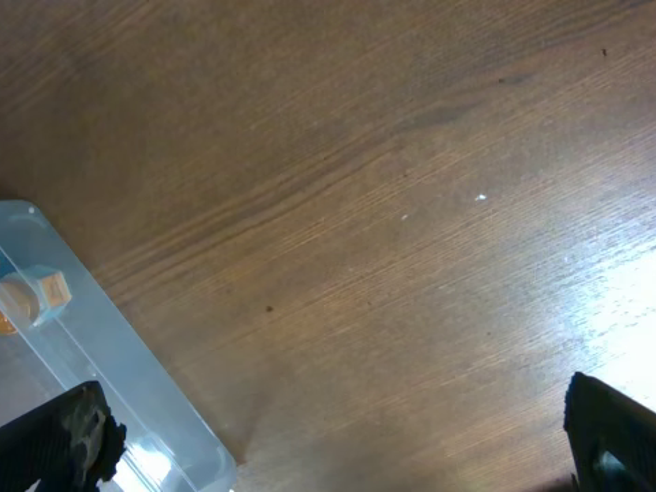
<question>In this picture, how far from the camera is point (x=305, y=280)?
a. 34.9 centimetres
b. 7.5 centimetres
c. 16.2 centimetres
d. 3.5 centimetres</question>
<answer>a</answer>
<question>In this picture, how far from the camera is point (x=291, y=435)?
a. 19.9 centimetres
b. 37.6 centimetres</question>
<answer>b</answer>
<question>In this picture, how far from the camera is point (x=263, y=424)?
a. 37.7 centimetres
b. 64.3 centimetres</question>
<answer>a</answer>
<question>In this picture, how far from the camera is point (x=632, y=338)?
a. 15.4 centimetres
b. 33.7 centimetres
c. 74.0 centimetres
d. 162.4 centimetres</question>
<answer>b</answer>
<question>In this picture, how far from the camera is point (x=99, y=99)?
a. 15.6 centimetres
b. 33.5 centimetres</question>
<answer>b</answer>
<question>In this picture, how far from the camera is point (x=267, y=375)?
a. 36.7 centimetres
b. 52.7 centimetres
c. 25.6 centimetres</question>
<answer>a</answer>
